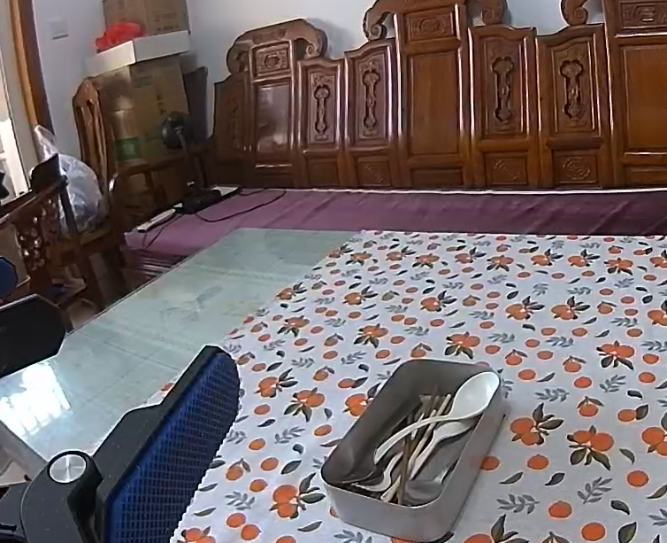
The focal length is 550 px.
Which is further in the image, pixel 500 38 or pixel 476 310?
pixel 500 38

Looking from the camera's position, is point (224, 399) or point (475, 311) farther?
point (475, 311)

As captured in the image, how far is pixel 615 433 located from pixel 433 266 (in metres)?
0.519

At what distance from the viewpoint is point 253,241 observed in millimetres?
1299

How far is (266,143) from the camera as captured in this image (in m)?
2.210

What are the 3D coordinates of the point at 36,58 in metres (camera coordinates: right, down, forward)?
(-1.424, -0.892, 2.110)

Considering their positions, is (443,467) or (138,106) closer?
(443,467)

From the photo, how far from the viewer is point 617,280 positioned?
76.5cm

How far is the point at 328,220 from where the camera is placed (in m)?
1.670

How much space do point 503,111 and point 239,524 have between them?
1.454 meters

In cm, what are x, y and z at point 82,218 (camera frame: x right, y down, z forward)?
(-101.6, -17.8, 201.8)

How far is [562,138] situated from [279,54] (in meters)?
1.176

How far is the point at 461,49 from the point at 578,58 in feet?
1.273

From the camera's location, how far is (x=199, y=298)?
3.465ft

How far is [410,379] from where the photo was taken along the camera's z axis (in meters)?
0.626

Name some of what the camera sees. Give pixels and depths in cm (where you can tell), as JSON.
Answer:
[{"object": "orange-patterned cloth", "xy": [639, 340], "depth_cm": 61.9}, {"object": "rectangular metal tin", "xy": [372, 503], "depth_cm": 45.1}, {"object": "white spoon", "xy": [473, 395], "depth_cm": 57.0}, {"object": "carved wooden sofa", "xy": [507, 135], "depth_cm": 159.3}, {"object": "glass-topped table", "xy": [179, 314]}]

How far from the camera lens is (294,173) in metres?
2.131

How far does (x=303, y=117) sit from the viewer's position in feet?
6.754
